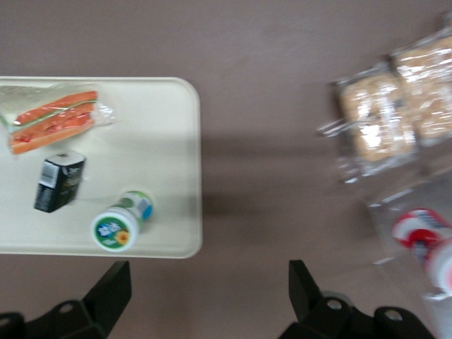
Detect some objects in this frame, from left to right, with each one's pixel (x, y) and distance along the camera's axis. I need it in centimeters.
1. clear plastic bag: [32, 118], 29.1 cm
2. black box: [61, 177], 34.7 cm
3. white green bottle: [117, 229], 32.9 cm
4. white tray: [152, 147], 38.5 cm
5. packaged cookie: [375, 111], 31.7 cm
6. red white bottle: [422, 231], 27.5 cm
7. packaged cookie: [424, 68], 31.1 cm

